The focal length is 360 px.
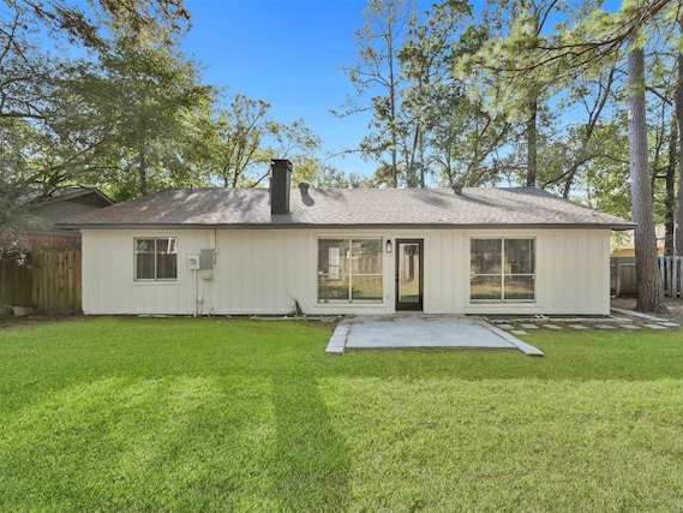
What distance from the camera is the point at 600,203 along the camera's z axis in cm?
1936

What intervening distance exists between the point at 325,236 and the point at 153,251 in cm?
404

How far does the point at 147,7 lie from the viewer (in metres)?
6.68

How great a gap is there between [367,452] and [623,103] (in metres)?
19.8

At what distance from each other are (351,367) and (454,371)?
3.94 ft

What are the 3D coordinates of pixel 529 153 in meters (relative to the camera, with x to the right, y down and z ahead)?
(8.22, -4.50, 15.59)

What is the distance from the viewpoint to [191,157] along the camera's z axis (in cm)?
1451

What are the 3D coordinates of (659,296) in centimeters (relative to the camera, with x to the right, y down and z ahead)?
(750, 94, 841)

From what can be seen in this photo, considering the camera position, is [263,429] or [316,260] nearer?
[263,429]

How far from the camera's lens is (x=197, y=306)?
8357 mm

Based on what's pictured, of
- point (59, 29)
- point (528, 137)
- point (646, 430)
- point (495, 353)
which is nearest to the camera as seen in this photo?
point (646, 430)

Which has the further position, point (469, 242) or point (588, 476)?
point (469, 242)

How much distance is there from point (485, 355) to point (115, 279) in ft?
26.3

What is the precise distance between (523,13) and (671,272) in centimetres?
1083

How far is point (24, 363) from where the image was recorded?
4.51 metres

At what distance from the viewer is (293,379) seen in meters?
3.90

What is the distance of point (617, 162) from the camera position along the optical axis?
16579 millimetres

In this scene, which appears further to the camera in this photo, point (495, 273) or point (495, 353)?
point (495, 273)

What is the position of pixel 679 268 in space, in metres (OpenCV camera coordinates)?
(10.13, 0.36, 10.67)

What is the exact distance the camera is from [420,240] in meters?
8.47

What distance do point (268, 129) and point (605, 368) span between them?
1859 centimetres

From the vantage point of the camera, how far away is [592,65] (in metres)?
4.62

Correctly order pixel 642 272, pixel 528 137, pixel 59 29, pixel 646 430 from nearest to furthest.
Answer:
pixel 646 430
pixel 59 29
pixel 642 272
pixel 528 137
